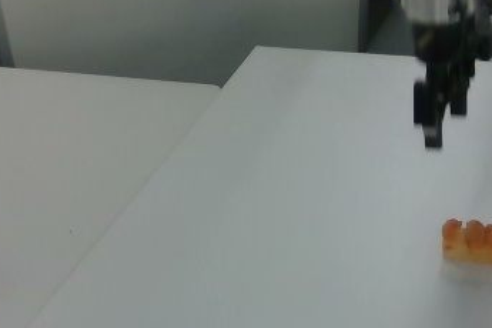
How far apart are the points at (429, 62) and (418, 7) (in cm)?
7.1
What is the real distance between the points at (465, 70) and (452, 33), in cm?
9.2
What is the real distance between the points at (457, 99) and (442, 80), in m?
0.10
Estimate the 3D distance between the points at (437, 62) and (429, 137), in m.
0.10
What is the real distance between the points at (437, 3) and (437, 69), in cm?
8.5
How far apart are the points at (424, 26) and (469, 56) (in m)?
0.12
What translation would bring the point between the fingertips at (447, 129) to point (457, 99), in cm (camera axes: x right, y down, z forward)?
1.8, -4.3, 1.6
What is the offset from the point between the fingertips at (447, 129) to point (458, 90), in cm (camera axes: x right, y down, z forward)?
1.7, -5.3, 0.7
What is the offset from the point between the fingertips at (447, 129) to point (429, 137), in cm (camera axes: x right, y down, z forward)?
-3.4, 1.9, -4.4
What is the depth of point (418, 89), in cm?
106.4
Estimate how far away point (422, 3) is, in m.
1.02
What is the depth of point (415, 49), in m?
1.08
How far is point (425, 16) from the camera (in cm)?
104.6
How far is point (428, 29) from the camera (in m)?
1.05
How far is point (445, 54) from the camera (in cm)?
105.8
